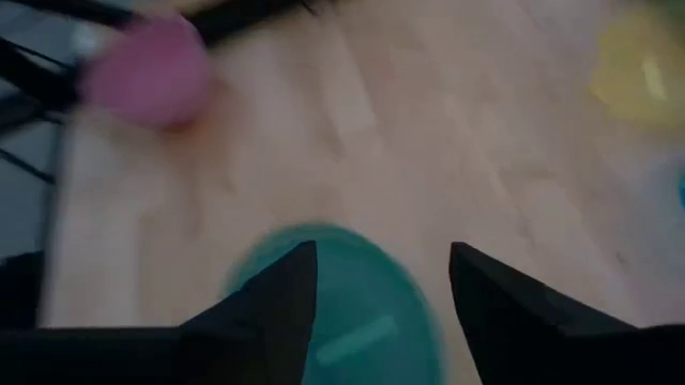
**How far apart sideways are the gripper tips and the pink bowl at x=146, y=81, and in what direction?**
Left 25.4 centimetres

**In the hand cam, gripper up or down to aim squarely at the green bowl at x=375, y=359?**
Down

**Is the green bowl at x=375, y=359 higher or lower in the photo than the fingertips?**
Lower

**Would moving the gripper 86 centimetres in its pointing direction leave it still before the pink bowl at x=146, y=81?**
No

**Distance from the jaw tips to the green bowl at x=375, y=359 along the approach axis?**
About 11.2 centimetres

